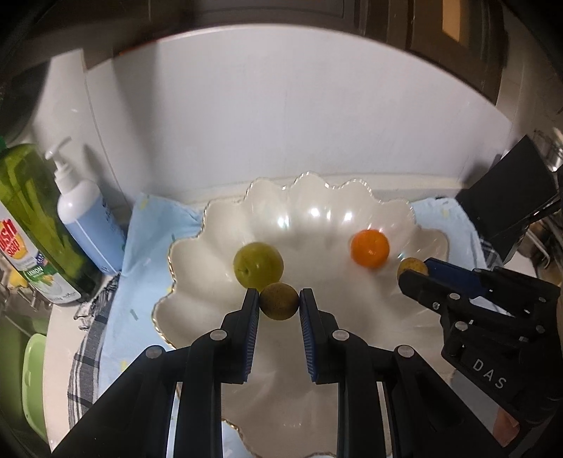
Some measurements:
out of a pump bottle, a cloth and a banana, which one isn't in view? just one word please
banana
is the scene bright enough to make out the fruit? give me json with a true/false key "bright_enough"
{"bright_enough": true}
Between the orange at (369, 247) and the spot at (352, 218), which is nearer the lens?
The orange.
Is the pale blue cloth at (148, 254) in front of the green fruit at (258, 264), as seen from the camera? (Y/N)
N.
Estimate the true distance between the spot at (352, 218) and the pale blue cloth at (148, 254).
Roughly 10 inches.
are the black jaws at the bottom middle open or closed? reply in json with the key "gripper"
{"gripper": "open"}
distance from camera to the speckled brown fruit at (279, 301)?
Roughly 4 inches.
